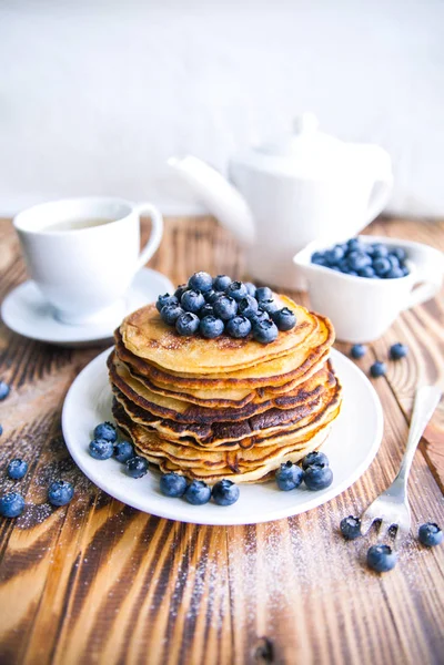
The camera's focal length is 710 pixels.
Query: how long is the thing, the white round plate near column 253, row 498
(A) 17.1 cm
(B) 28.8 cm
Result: A
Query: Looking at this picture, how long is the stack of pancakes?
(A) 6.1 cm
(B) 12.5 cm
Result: B
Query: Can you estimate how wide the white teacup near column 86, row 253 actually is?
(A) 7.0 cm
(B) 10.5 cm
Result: B
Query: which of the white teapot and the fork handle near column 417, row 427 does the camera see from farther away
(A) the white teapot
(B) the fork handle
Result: A
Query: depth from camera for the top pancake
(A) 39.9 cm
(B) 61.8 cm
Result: A
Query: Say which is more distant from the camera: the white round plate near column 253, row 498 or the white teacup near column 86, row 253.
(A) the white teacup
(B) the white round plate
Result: A
